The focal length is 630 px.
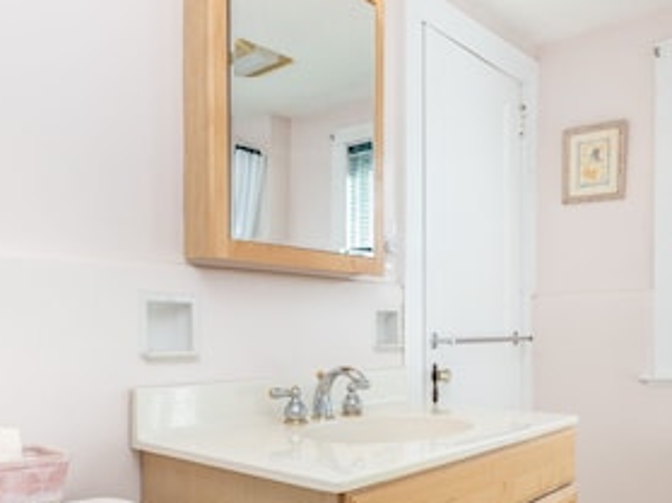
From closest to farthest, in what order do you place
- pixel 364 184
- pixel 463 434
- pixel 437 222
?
pixel 463 434
pixel 364 184
pixel 437 222

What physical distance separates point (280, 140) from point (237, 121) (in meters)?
0.14

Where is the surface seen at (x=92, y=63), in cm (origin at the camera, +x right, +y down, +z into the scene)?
(-49, -37, 135)

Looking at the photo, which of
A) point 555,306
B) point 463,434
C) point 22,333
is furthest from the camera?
point 555,306

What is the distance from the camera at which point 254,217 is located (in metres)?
1.50

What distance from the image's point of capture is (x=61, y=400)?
1.20 metres

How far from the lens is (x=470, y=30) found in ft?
7.87

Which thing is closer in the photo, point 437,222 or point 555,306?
point 437,222

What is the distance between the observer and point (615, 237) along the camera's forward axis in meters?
2.48

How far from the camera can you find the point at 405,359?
1982 mm

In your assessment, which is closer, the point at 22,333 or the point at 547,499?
the point at 22,333

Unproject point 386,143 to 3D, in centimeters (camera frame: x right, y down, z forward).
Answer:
(16, -32, 201)

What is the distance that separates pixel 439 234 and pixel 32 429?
1436mm

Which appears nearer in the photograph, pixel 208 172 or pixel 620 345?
pixel 208 172

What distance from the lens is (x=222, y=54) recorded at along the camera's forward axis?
146cm

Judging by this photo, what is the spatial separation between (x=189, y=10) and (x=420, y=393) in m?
1.29

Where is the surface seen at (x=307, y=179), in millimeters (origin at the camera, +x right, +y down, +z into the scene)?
(-71, -172, 1644)

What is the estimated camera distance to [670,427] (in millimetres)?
2252

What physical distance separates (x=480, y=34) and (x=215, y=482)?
6.38 ft

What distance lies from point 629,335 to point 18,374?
6.99ft

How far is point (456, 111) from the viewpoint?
2.31m

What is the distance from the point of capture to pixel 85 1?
1.36 m

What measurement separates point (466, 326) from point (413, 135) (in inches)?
27.4
